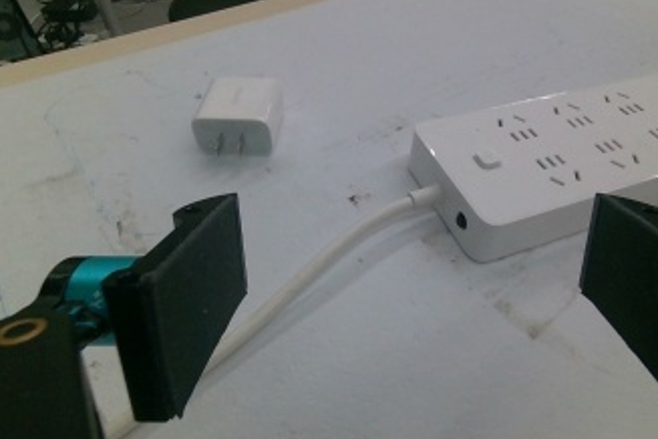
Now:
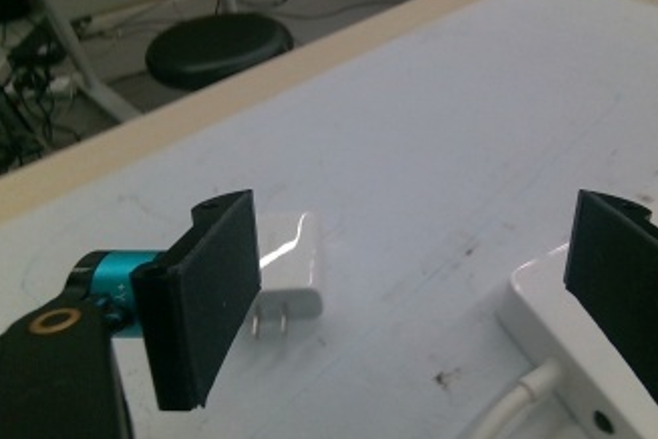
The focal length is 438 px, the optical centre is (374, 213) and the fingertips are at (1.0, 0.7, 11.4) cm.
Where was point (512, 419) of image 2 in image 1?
[396, 219]
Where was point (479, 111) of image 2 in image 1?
[437, 42]
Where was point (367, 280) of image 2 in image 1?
[313, 138]
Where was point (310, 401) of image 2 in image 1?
[251, 201]
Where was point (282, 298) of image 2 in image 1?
[240, 129]
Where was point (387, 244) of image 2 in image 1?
[335, 117]
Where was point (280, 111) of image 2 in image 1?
[269, 27]
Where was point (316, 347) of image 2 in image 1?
[263, 172]
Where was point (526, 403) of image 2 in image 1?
[409, 208]
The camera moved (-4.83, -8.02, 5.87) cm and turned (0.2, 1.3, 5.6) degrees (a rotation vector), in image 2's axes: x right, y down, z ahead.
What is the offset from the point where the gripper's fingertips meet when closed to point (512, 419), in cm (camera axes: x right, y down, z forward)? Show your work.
In image 1: (396, 219)
Lens distortion: small
With the camera's turn undone = (396, 219) rotated by (-0.2, -1.3, -5.6) degrees = (387, 219)
Disparity in y = 219 - 419 = -200 px
Pixels from centre = 219 - 213 = 6 px
Depth = (focal length × move down - pixels from centre × move ahead) / disparity = (438 × (-8.02) - 6 × 5.87) / (-200) = (-3512.76 - 35.22) / (-200) = -3547.98 / (-200) = 17.7 cm
Right of the camera = (x - centre x) × depth / focal length = (512 - 374) × 17.7 / 438 = 5.6 cm
Down from the camera = (y - centre y) × depth / focal length = (419 - 213) × 17.7 / 438 = 8.3 cm
Offset = (right, down, depth) - fingertips = (5.6, 8.3, 17.7) - (1.0, 0.7, 11.4) = (4.6, 7.6, 6.3) cm
Is that point where the fingertips would close? no
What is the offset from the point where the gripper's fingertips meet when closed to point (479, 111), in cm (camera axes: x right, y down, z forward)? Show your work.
In image 1: (437, 42)
Lens distortion: small
With the camera's turn undone = (437, 42) rotated by (-0.2, -1.3, -5.6) degrees = (410, 39)
Disparity in y = 39 - 111 = -72 px
Pixels from centre = 39 - 213 = -174 px
Depth = (focal length × move down - pixels from centre × move ahead) / disparity = (438 × (-8.02) - (-174) × 5.87) / (-72) = (-3512.76 - (-1021.38)) / (-72) = -2491.38 / (-72) = 34.6 cm
Right of the camera = (x - centre x) × depth / focal length = (479 - 374) × 34.6 / 438 = 8.3 cm
Down from the camera = (y - centre y) × depth / focal length = (111 - 213) × 34.6 / 438 = -8.1 cm
Offset = (right, down, depth) - fingertips = (8.3, -8.1, 34.6) - (1.0, 0.7, 11.4) = (7.3, -8.8, 23.2) cm
Is that point where the fingertips would close? no
